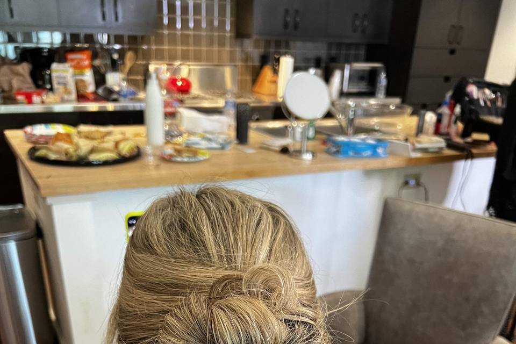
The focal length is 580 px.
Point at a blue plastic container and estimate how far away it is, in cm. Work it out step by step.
Pixel: (356, 147)
Opposite edges: (327, 145), (386, 149)
Span in the image = sqrt((386 - 327)^2 + (149 - 145)^2) = 59 px
Physical span ≈ 22.7 cm
Depth = focal length * physical span / span in the image = 580 * 22.7 / 59 = 223.2 cm
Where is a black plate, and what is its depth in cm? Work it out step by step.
Pixel: (80, 162)
Opposite edges: (31, 159), (135, 158)
Span in the image = sqrt((135 - 31)^2 + (159 - 158)^2) = 104 px
Physical span ≈ 35.6 cm
Depth = focal length * physical span / span in the image = 580 * 35.6 / 104 = 198.5 cm
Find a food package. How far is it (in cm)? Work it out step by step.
Pixel: (82, 71)
Opposite edges: (77, 51), (88, 95)
Span in the image = sqrt((88 - 77)^2 + (95 - 51)^2) = 45 px
Physical span ≈ 27.3 cm
Depth = focal length * physical span / span in the image = 580 * 27.3 / 45 = 351.9 cm
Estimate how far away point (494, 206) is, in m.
2.070
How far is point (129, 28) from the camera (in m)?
3.440
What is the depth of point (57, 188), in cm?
180.4
